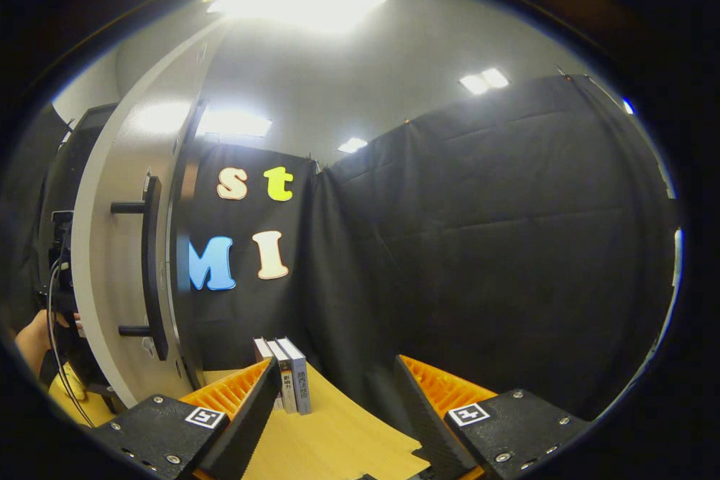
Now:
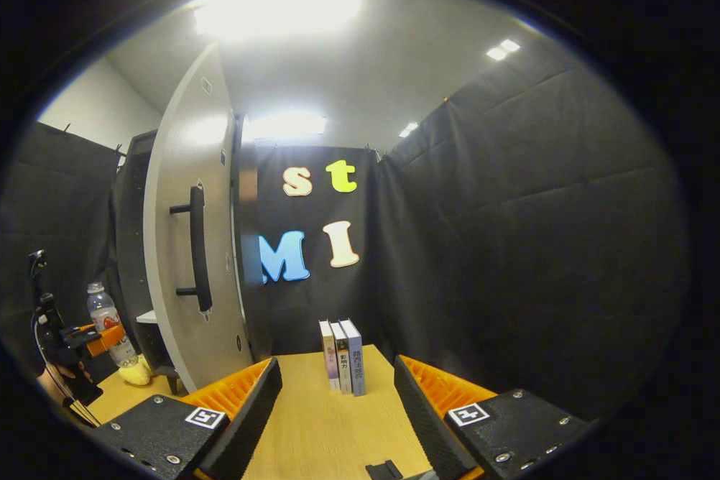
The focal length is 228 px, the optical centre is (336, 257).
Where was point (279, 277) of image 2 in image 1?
[202, 286]
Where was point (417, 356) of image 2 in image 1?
[348, 370]
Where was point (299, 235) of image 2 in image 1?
[227, 241]
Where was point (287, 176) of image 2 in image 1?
[223, 176]
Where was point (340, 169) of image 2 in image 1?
[278, 176]
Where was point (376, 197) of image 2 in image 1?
[310, 210]
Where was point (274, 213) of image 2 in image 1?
[203, 214]
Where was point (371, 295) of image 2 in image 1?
[298, 310]
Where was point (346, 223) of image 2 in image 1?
[277, 234]
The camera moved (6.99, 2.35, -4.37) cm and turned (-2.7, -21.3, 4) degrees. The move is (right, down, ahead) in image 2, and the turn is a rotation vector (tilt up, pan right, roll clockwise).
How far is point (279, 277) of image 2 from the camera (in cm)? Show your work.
In image 1: (202, 286)
Lens distortion: too large to triangulate
Depth ≈ 120.5 cm
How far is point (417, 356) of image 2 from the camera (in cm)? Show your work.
In image 1: (348, 370)
Lens distortion: too large to triangulate
Depth ≈ 97.2 cm
